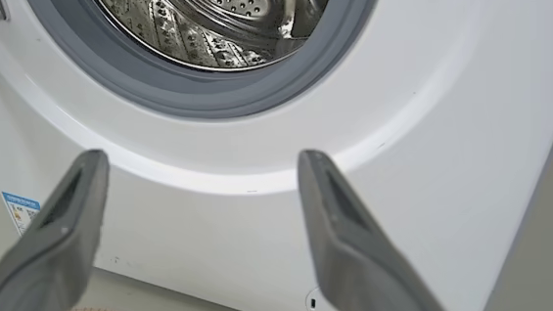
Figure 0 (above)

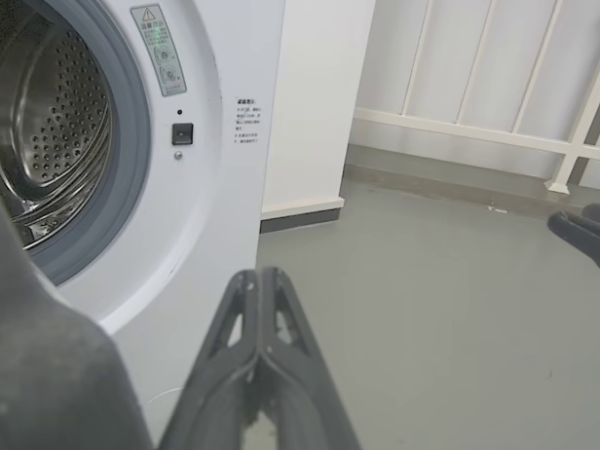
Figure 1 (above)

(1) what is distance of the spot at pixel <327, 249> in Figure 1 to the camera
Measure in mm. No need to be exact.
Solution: About 1273 millimetres
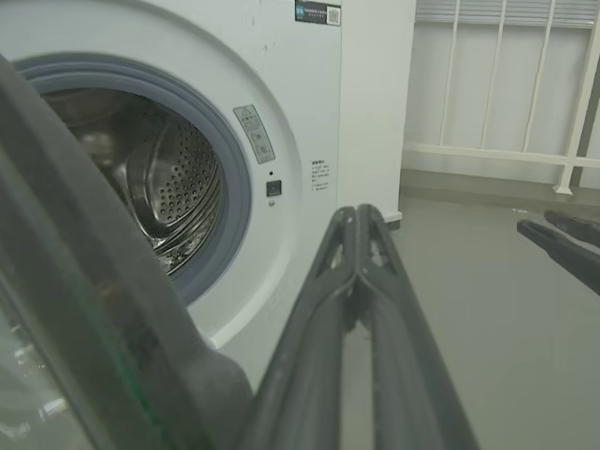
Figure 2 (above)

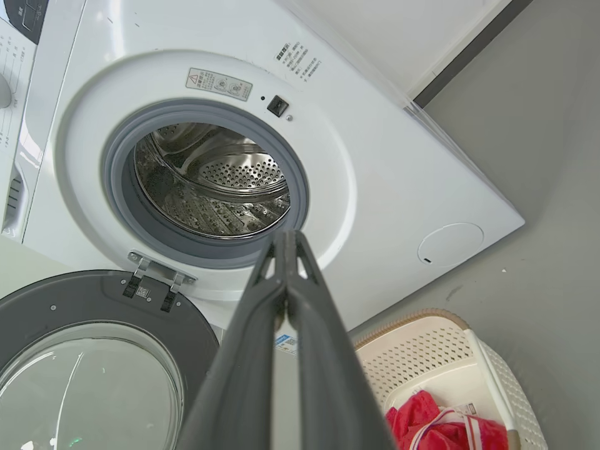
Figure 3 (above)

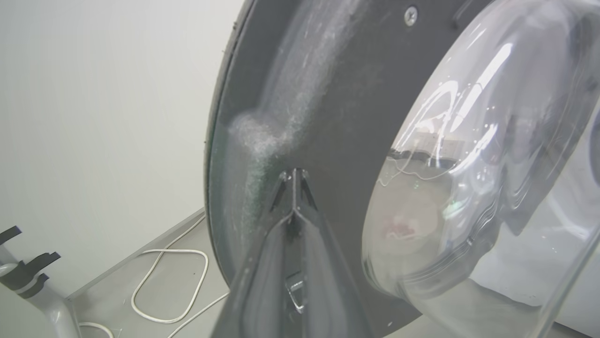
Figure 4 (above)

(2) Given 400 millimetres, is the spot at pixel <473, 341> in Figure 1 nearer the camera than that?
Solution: No
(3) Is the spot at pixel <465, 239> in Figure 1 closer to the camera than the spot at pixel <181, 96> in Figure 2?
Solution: No
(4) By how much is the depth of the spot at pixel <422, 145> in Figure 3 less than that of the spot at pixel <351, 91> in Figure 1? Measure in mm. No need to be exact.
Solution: 877 millimetres
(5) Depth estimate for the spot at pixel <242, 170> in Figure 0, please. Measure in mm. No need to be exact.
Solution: About 496 millimetres
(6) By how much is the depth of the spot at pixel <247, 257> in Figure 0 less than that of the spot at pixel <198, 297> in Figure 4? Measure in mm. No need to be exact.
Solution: 110 millimetres
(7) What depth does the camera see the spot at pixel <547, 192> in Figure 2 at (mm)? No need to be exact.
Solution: About 1460 millimetres
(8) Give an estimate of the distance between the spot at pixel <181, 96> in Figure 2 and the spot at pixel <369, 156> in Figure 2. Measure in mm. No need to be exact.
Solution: About 934 millimetres
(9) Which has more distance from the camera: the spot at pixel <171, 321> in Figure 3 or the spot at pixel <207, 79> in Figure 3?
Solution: The spot at pixel <171, 321> in Figure 3
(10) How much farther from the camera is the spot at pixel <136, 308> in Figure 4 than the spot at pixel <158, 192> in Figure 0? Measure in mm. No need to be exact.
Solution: 124 millimetres
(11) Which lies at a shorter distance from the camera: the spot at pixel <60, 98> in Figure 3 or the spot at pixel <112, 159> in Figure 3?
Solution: The spot at pixel <60, 98> in Figure 3
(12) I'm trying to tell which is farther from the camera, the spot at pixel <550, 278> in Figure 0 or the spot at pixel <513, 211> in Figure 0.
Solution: The spot at pixel <550, 278> in Figure 0
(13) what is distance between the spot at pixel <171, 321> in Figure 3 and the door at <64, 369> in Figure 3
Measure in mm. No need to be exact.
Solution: About 179 millimetres
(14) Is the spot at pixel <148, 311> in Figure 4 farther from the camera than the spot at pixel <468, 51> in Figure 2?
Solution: No
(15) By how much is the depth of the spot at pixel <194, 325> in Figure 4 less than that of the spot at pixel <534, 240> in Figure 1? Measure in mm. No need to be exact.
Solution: 875 millimetres
